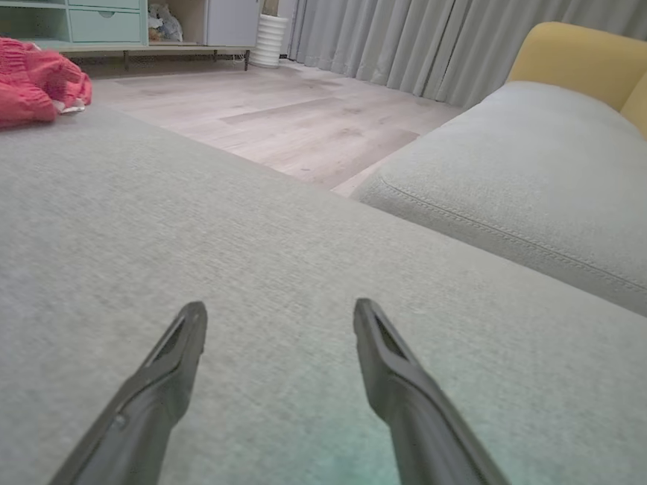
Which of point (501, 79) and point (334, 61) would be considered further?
point (334, 61)

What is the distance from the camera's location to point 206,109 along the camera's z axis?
1796 mm

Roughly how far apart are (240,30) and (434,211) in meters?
2.624

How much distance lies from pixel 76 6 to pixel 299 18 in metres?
2.322

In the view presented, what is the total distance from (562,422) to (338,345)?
8.6cm

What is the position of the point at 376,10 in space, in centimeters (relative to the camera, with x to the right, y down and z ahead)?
(42.3, -189.8, 328.4)

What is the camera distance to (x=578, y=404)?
0.149 meters

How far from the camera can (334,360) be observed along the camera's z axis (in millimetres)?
136

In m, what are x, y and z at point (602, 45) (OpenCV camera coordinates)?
(1.428, -1.011, 2.132)

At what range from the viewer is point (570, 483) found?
0.380 ft

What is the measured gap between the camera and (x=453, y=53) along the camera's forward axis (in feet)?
10.394

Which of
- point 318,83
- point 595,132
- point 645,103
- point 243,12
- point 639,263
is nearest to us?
point 639,263

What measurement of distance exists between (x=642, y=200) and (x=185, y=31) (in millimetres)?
2637

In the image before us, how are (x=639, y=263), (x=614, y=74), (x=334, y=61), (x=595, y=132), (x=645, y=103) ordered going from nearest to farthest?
(x=639, y=263), (x=595, y=132), (x=645, y=103), (x=614, y=74), (x=334, y=61)

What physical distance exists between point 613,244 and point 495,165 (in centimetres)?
16.8

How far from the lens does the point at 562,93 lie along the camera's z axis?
184.9 cm

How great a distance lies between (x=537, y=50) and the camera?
229.3 cm

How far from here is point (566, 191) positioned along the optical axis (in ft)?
1.615

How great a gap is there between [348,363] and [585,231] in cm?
40.3

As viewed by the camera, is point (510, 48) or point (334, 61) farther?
point (334, 61)

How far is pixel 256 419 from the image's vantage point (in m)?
0.108

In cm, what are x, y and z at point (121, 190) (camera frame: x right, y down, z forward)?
(-12.3, -3.3, 21.5)
